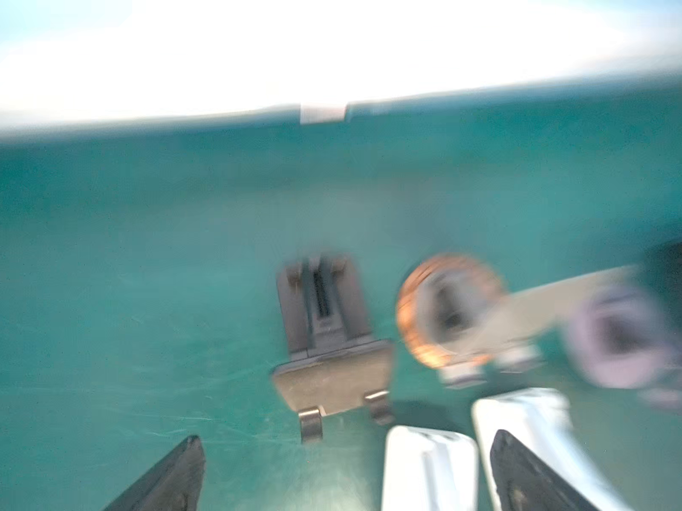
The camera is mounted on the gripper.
Operator: How far back from the lens is the surface at <201, 144>? (in cm) Digits only.
Robot: 30.4
Operator: Is the surface at <590, 149> more remote from the camera than the surface at <235, 483>?
Robot: yes
Operator: I'd like the distance from the camera to the surface at <650, 452>. (in cm) Digits only.
Robot: 23.1
Operator: Tell me the distance from the viewpoint to the surface at <273, 423>. (in cm) Digits only.
Robot: 22.9
Operator: Estimate how far from the lens the surface at <250, 300> is. (in cm) Digits only.
Robot: 26.0
Operator: Measure the surface at <273, 423> to the surface at <235, 483>, straight line. (in cm) Digits only.
Robot: 4.9
Operator: Depth reading at the surface at <620, 320>? (in cm) Digits only.
Robot: 26.3
